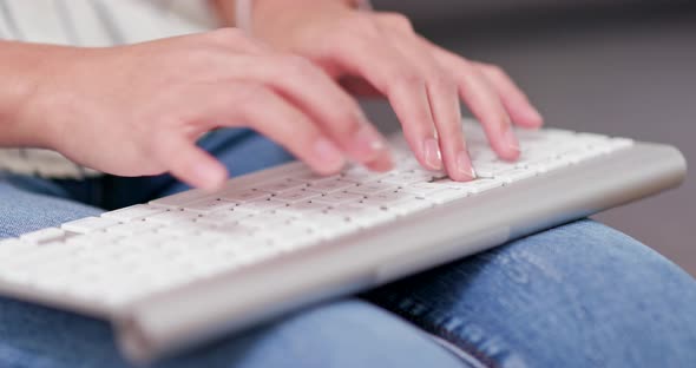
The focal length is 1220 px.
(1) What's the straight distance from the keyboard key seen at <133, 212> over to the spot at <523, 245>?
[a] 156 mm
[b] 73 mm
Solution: [a]
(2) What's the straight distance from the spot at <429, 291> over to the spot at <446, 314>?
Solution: 13 mm
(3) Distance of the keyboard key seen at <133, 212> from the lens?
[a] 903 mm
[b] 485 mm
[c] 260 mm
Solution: [b]
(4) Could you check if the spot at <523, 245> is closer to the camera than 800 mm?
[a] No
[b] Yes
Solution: [b]
